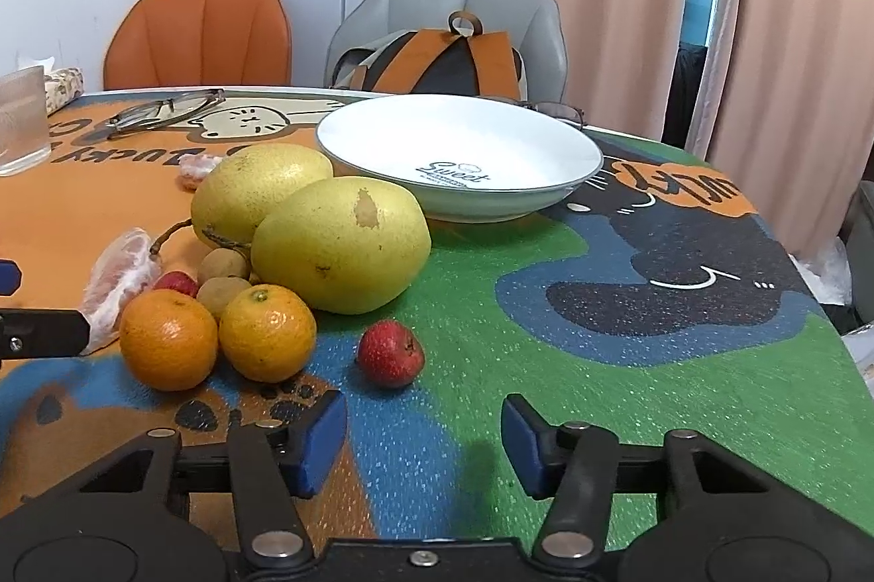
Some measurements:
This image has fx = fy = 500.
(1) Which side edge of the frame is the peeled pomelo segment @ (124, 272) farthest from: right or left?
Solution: Right
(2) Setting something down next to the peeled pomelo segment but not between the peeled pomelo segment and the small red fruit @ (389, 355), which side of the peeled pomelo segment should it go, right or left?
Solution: Left
